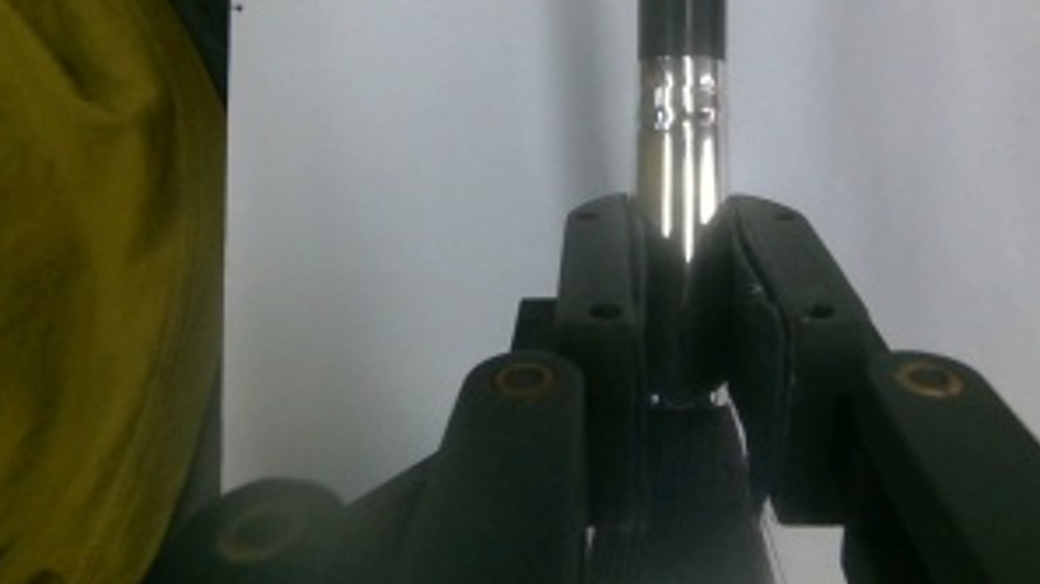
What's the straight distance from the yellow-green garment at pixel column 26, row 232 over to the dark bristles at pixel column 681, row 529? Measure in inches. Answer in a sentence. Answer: Taking depth into account, the yellow-green garment at pixel column 26, row 232 and the dark bristles at pixel column 681, row 529 are 9.6 in apart.
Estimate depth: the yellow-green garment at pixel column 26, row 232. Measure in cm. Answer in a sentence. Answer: The distance between the lens and the yellow-green garment at pixel column 26, row 232 is 23.2 cm.
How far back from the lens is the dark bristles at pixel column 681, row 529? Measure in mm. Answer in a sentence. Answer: Looking through the camera, the dark bristles at pixel column 681, row 529 is about 80 mm away.
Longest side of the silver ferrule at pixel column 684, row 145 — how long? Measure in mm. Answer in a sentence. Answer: Judging from the image, the silver ferrule at pixel column 684, row 145 is about 21 mm long.
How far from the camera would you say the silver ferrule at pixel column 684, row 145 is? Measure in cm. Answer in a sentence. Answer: Seen from the camera, the silver ferrule at pixel column 684, row 145 lies at a depth of 8.4 cm.
